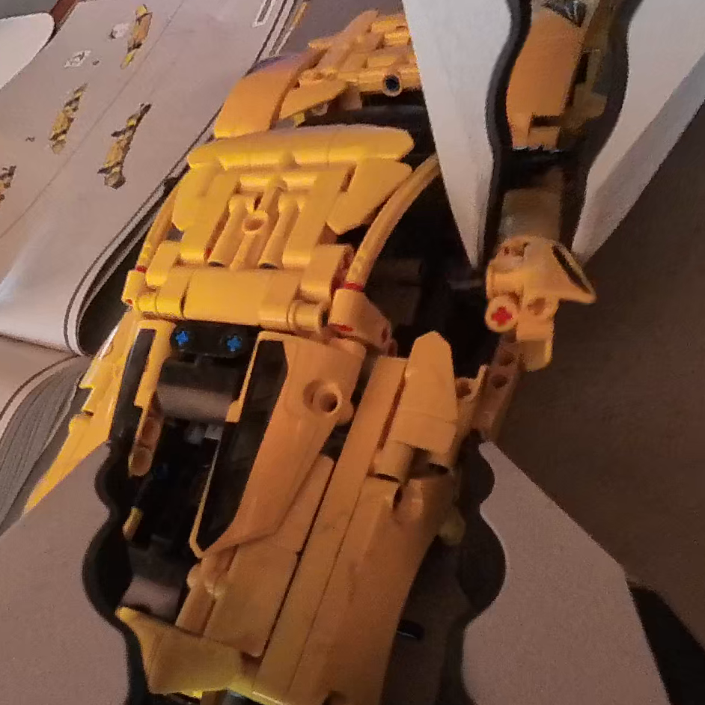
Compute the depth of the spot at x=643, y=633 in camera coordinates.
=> ~7.8 centimeters
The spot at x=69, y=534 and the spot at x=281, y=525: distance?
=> ~5.0 centimeters
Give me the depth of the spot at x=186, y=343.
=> ~15.2 centimeters
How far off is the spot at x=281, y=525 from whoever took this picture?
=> ~13.0 centimeters
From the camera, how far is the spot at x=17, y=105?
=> ~39.5 centimeters
